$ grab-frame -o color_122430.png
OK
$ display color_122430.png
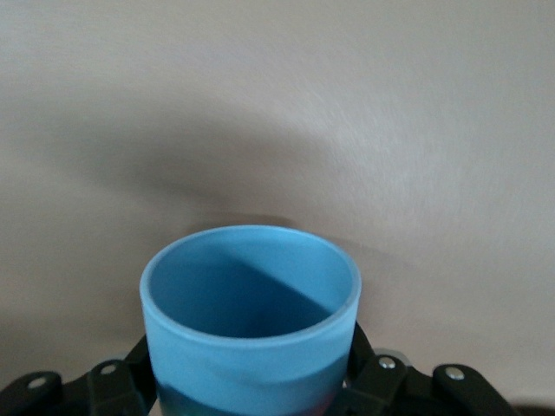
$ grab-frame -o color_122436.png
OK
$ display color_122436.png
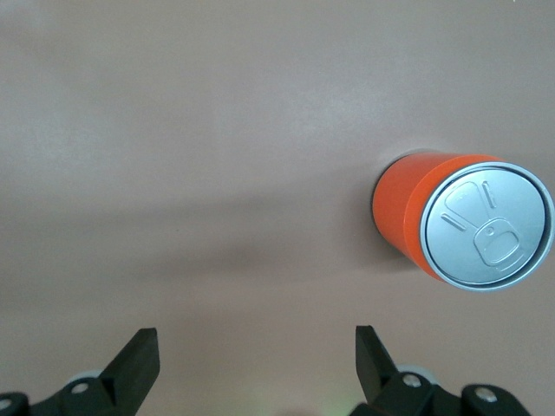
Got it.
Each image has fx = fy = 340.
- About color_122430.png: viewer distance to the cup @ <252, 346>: 3.4 in
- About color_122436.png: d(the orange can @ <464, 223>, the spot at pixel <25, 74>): 28.8 in
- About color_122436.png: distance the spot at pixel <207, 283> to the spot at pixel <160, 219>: 5.9 in
